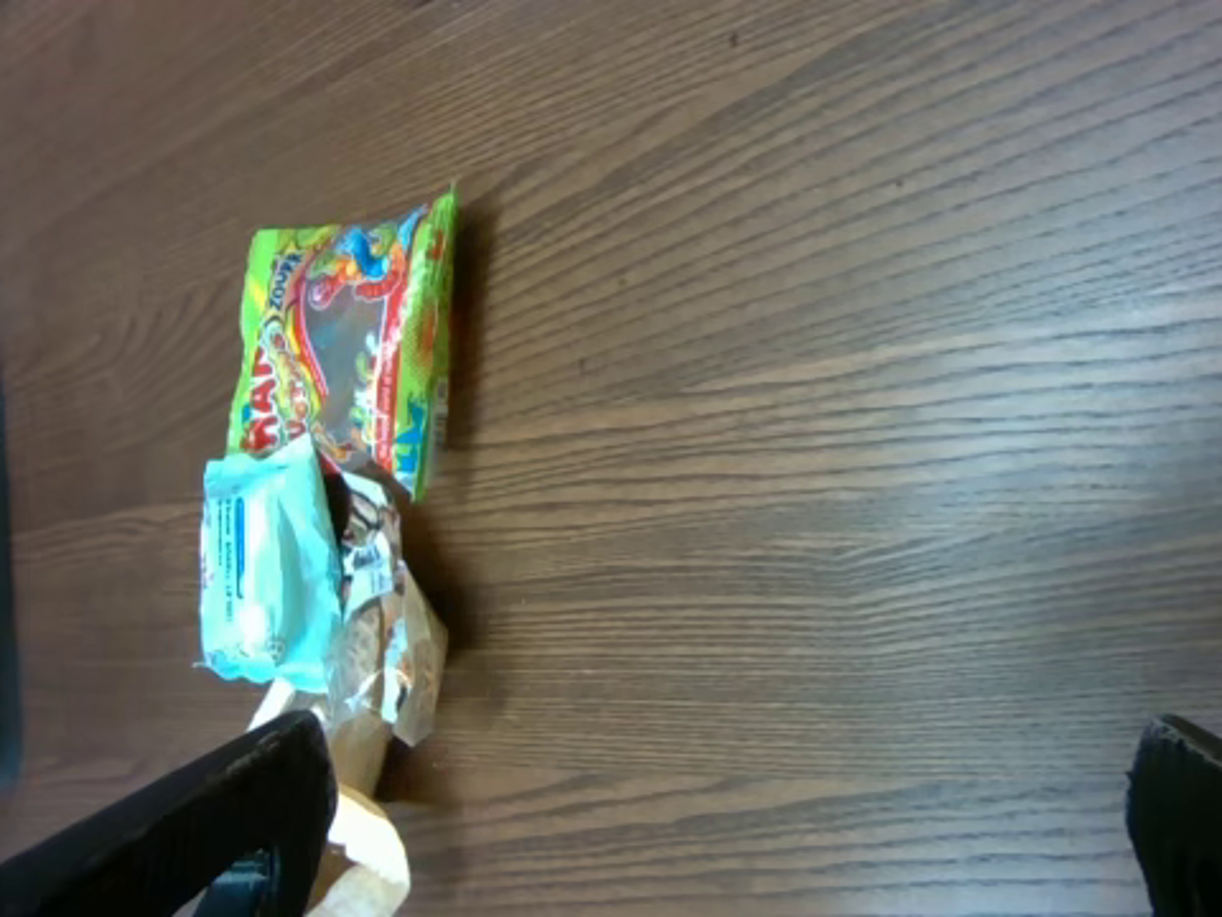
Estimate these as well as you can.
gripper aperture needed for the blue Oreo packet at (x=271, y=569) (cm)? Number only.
7
